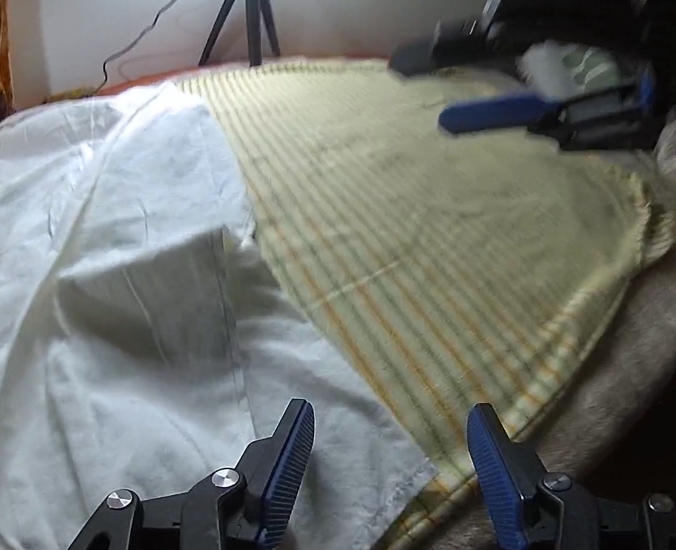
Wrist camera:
So is the point at (x=506, y=416) further from the camera than 5.7 centimeters, would you say?
Answer: yes
How far apart are the point at (x=399, y=545) and the point at (x=109, y=318) in real space, point to point? (in cm) Just the number.
Answer: 14.9
Let me know the depth of the point at (x=464, y=484). (in cm) Just the number.
Answer: 11.6
Who's closer to the camera, the point at (x=317, y=191) or the point at (x=109, y=318)?
Answer: point at (x=109, y=318)
I'd like the distance from the camera to the point at (x=292, y=25). (in cm) Just the number.
Answer: 51.0
How far does the point at (x=399, y=545) lie from the point of view of this shot? (in cm) Just the number.
Answer: 10.1
